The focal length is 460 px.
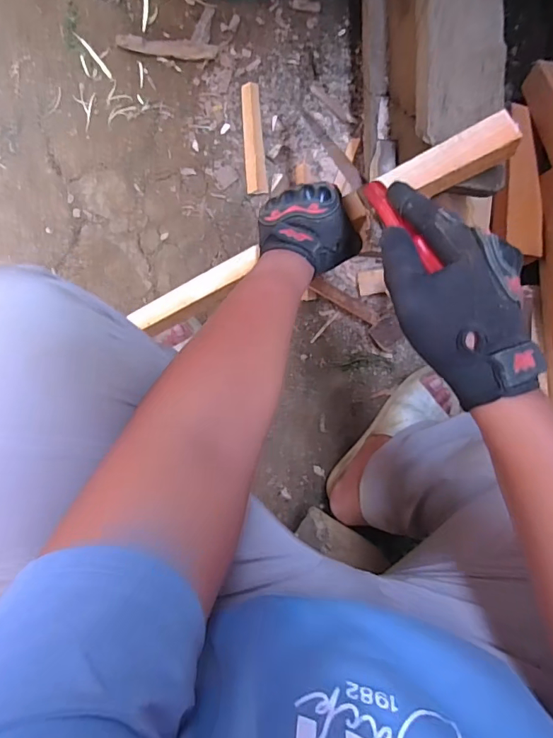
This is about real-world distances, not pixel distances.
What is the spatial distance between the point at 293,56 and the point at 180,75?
7.61 inches

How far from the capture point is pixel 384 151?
62.3 cm

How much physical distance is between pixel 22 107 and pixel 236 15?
1.326ft

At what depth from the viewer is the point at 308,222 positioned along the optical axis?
471 millimetres

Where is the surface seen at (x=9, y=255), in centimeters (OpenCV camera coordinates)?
(-47.2, -20.3, 78.7)

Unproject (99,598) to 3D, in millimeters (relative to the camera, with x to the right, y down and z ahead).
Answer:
(-79, 101, 211)

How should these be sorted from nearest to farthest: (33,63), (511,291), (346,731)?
(346,731)
(511,291)
(33,63)

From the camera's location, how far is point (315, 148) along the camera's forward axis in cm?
74.4

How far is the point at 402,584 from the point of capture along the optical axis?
44.8 cm

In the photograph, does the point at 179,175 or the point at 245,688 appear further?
the point at 179,175

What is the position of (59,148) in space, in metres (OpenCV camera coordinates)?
(-0.380, -0.387, 0.768)

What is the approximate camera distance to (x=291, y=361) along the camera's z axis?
77.6cm

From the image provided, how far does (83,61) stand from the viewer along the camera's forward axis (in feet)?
2.441

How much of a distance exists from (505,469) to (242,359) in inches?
7.90

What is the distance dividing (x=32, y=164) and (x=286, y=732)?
876 mm

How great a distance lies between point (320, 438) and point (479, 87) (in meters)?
0.554

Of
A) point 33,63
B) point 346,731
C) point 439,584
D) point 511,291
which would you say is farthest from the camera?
point 33,63

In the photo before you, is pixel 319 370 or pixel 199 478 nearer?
pixel 199 478

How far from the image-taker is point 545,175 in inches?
25.83

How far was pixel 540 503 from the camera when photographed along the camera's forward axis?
0.995 ft

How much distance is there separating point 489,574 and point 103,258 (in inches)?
28.00

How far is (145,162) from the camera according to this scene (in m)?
0.756
